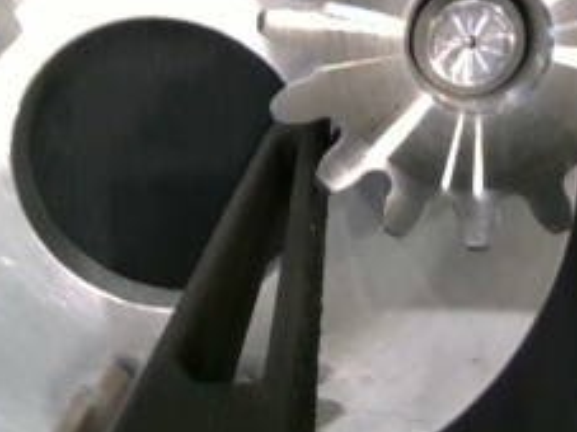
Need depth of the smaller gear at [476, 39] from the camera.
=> Maybe 94 mm.
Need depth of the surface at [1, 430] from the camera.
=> Maybe 153 mm.
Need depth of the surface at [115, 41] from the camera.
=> Maybe 135 mm.
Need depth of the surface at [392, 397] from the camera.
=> Maybe 148 mm.
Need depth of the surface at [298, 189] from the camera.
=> Maybe 99 mm.
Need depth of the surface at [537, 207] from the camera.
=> Maybe 100 mm.
